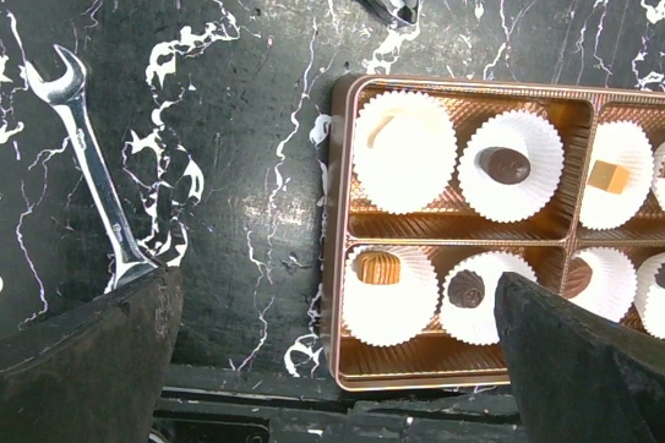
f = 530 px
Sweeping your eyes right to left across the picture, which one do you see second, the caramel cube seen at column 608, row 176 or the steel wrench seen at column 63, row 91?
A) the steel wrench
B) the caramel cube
A)
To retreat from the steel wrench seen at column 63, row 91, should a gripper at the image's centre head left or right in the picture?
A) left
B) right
B)
